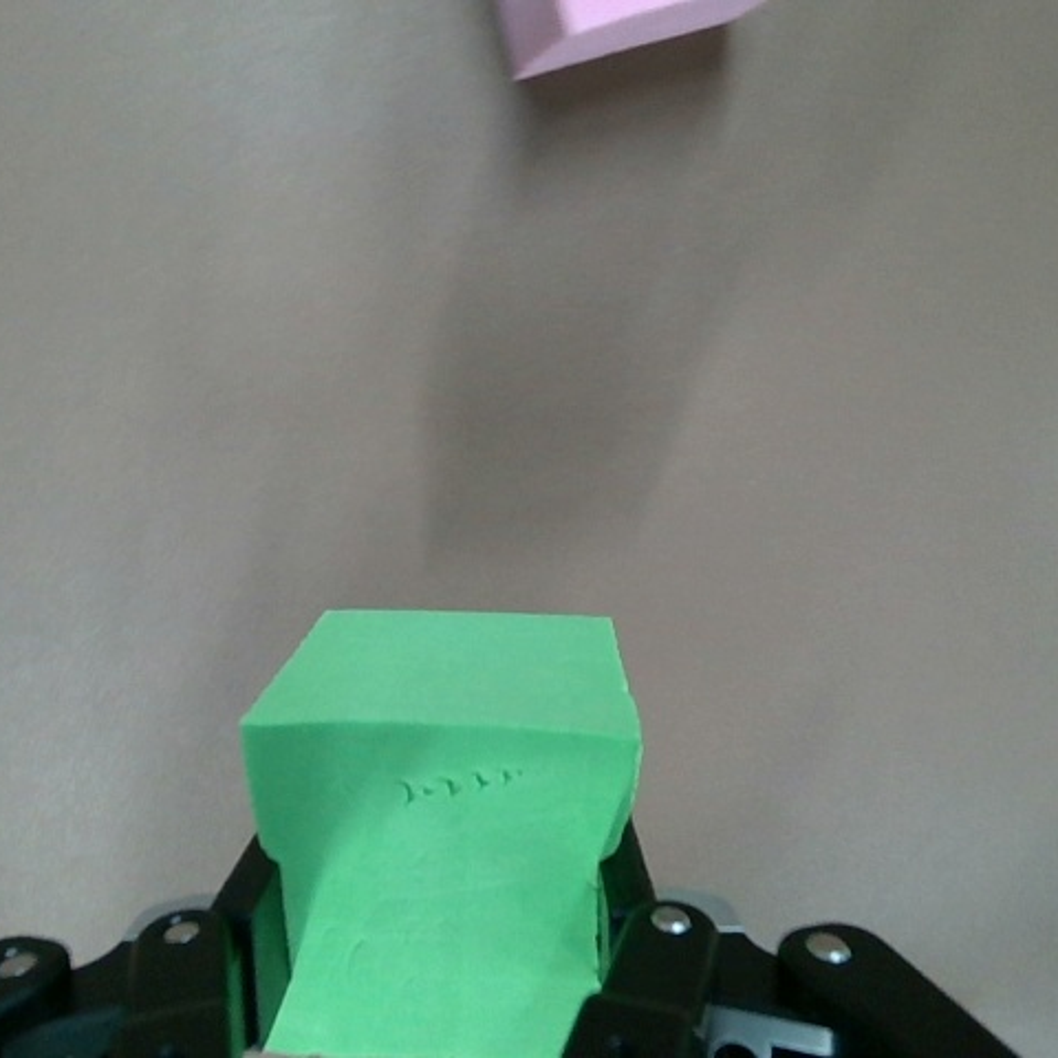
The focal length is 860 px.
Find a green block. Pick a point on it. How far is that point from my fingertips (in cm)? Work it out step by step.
Where the fingertips would meet: pixel (447, 843), depth ≈ 16.4 cm
Green block: pixel (441, 761), depth ≈ 13.1 cm
Ahead = object depth − fingertip depth = 13.1 − 16.4 = -3.3 cm
Right of the fingertips ≈ 0.1 cm
Down from the fingertips ≈ -2.5 cm
Distance = √(ahead² + right² + down²) = √((-3.3)² + 0.1² + (-2.5)²) = 4.1 cm
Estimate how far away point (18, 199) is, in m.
0.210
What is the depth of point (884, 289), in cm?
25.6
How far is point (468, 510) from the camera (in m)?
0.259
